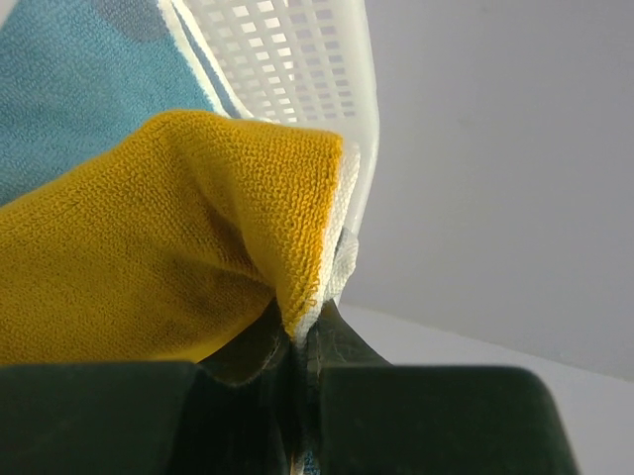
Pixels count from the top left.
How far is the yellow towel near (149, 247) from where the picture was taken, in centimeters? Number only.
11.6
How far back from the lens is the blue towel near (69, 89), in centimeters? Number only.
14.1
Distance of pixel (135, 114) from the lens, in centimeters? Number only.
16.7
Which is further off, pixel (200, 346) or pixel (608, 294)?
pixel (608, 294)
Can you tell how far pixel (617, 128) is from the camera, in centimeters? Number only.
30.9
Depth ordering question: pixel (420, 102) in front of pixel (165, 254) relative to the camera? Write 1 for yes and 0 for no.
0
